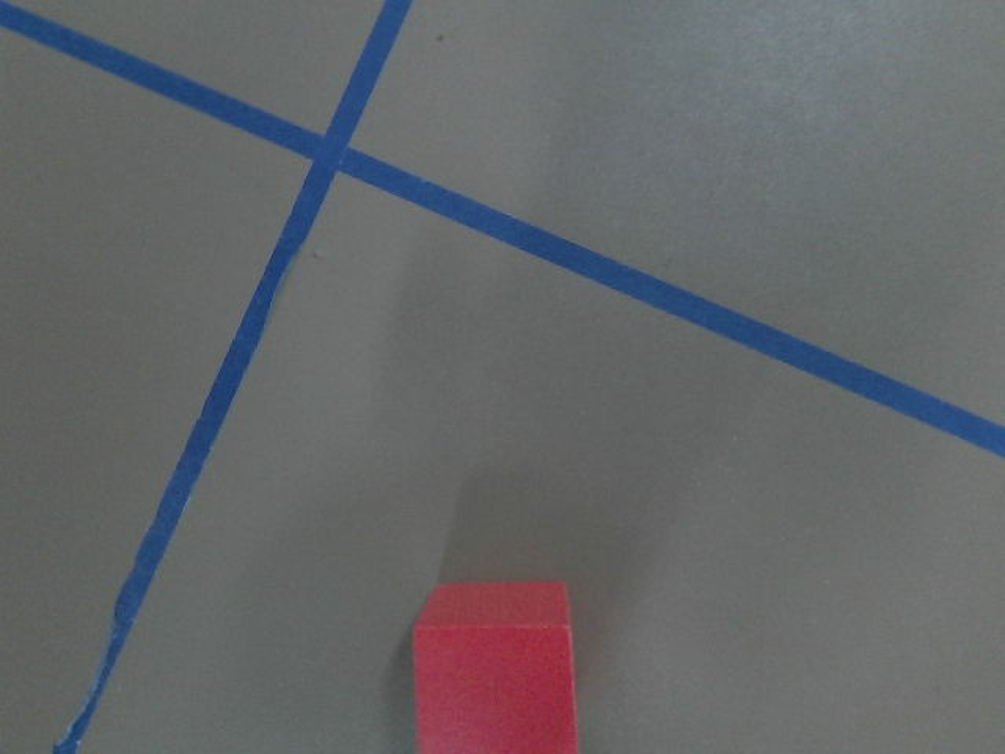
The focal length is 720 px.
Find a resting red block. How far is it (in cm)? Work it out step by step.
Position in the image: (493, 643)
Edge pixels: (415, 670), (572, 667)
Apparent size = √((572 - 415)² + (670 - 667)²) = 157 px
True size ≈ 4.9 cm
Depth = focal length · true size / apparent size = 720 · 4.9 / 157 = 22.5 cm
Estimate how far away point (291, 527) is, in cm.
28.0
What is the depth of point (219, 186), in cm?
28.3
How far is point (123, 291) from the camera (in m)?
0.285
